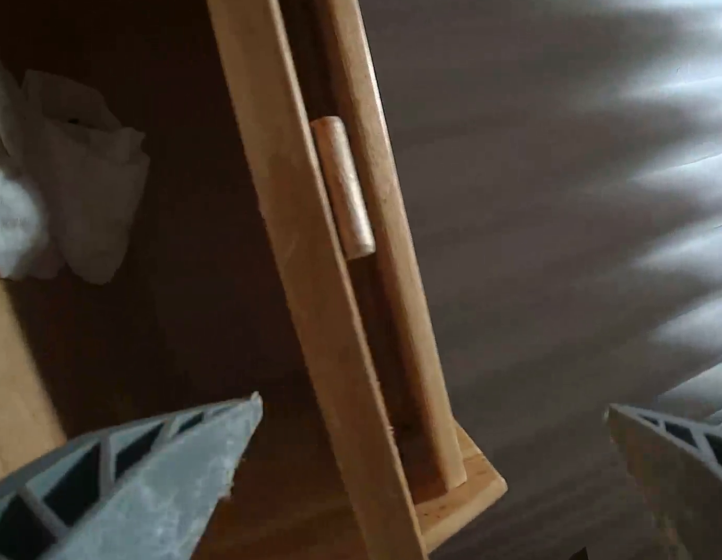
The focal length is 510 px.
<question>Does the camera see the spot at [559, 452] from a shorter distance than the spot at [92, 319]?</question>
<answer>no</answer>
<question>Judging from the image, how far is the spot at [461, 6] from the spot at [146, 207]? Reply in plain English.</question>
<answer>The actual distance between the spot at [461, 6] and the spot at [146, 207] is close to 872mm.</answer>
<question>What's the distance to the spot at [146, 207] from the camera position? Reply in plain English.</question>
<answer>Measured from the camera, the spot at [146, 207] is 494mm away.</answer>
